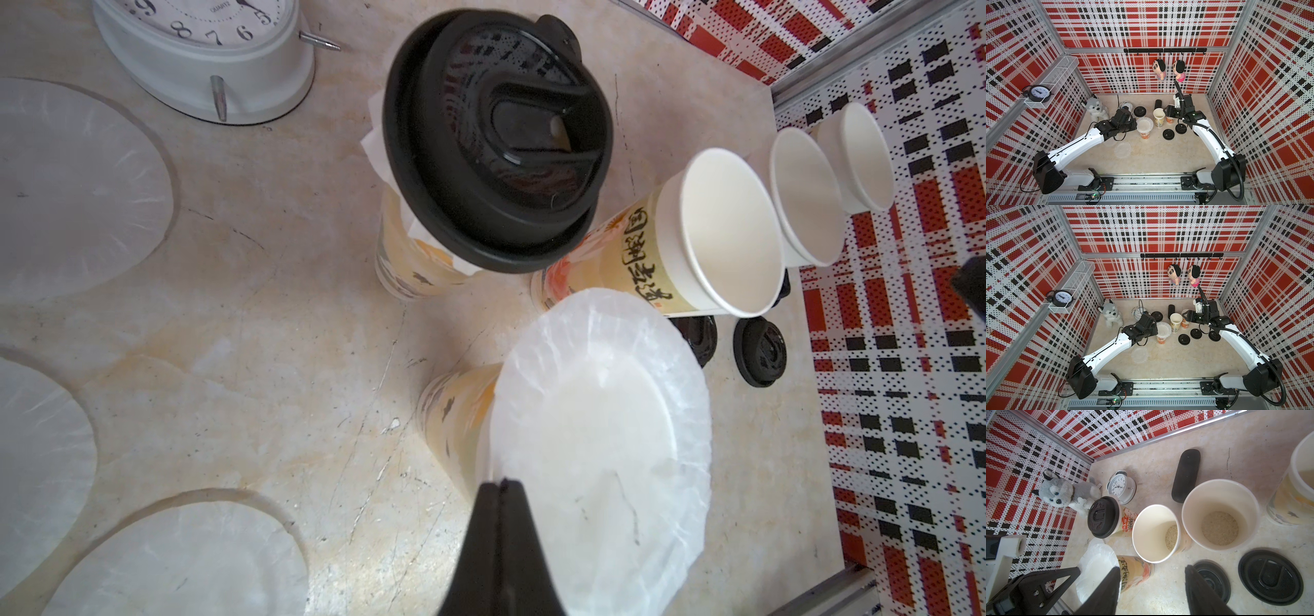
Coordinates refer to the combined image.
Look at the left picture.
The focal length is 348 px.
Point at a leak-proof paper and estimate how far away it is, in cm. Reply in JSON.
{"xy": [604, 428], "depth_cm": 11.3}
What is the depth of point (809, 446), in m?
0.490
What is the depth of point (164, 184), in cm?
21.4
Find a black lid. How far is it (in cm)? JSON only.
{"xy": [497, 138], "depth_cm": 11.1}
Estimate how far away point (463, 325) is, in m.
0.292
